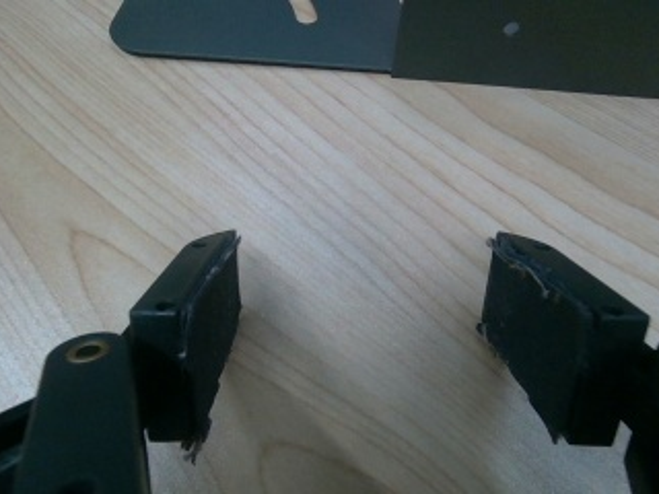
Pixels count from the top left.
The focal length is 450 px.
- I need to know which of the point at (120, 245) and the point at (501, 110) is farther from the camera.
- the point at (501, 110)
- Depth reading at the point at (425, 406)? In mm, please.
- 99 millimeters, roughly.
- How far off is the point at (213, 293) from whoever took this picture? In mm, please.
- I'd say 79 millimeters.
